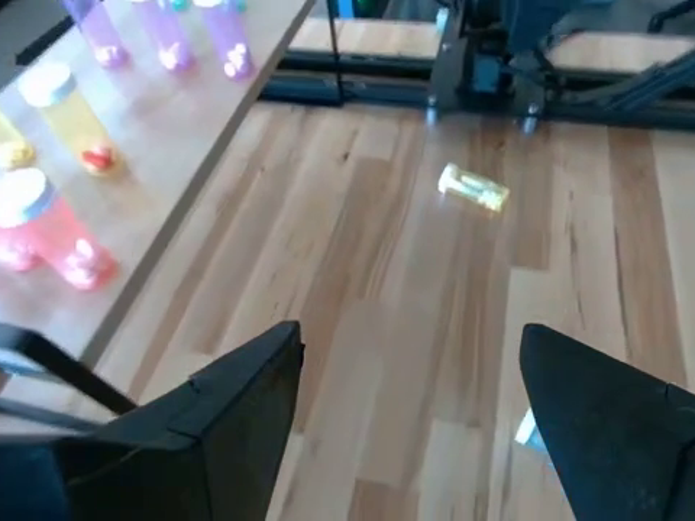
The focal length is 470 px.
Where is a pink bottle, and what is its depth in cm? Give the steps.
Pixel: (25, 209)
Opposite edges: (0, 176), (91, 289)
Size in pixels = sqrt((91 - 0)^2 + (289 - 176)^2) = 145 px
True size: about 6.4 cm
Distance = focal length * true size / size in pixels = 470 * 6.4 / 145 = 20.7 cm
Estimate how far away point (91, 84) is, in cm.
34.8
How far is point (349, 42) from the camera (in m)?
0.615
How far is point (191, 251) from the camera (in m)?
0.439
